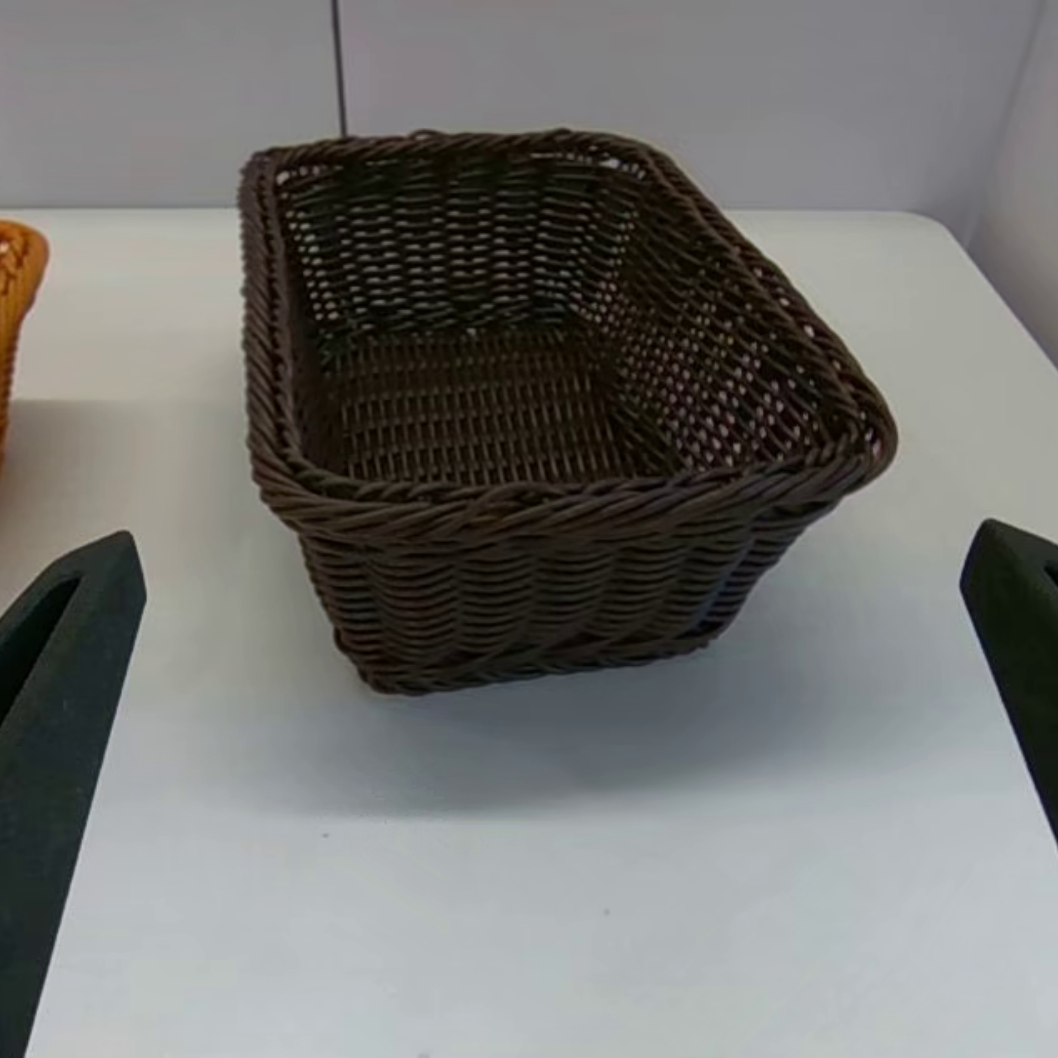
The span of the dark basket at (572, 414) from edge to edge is 192 millimetres.
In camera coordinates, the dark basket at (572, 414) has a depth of 485 millimetres.
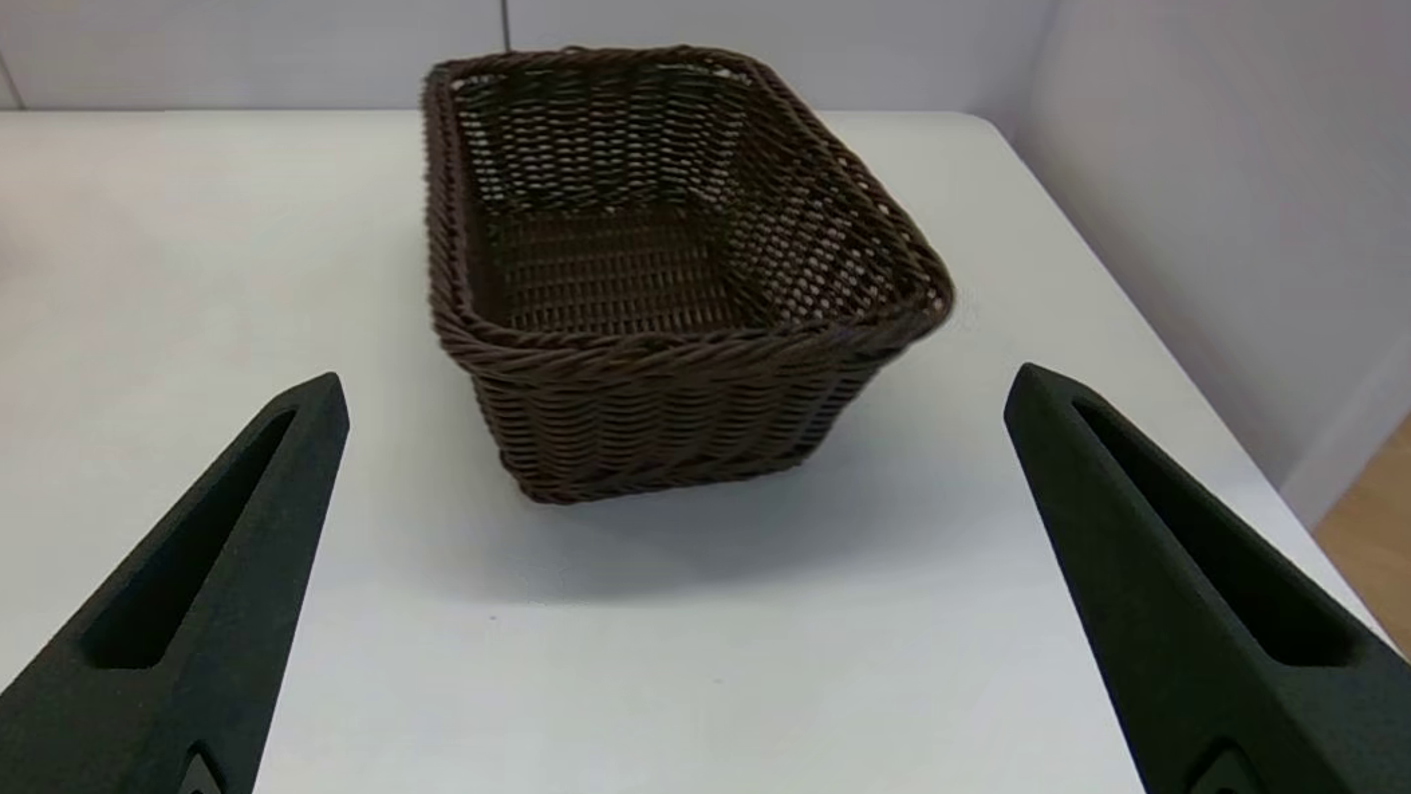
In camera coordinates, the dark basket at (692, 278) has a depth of 484 millimetres.
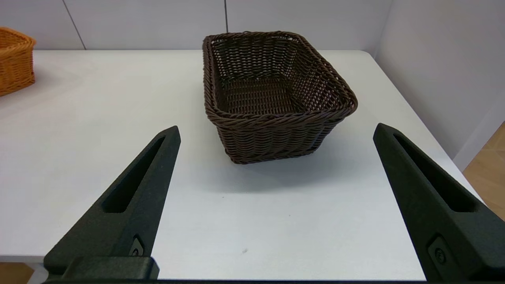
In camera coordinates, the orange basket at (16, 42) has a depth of 546 millimetres.
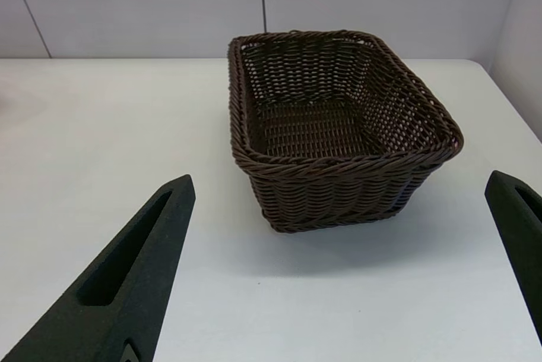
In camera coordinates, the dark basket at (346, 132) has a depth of 484 millimetres.
